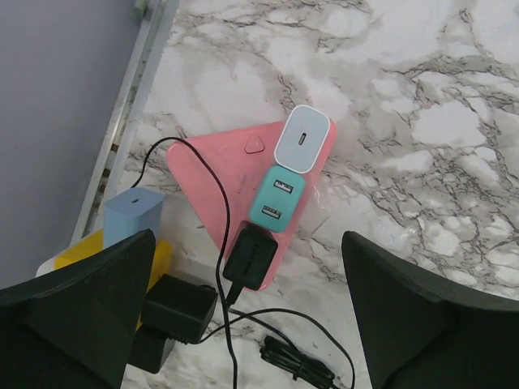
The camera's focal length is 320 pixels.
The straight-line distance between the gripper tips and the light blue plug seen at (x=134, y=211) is 3.9 inches.
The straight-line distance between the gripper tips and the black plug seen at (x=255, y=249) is 2.1 inches.
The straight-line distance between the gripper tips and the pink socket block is 4.3 inches.
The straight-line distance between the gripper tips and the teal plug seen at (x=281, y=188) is 2.5 inches.
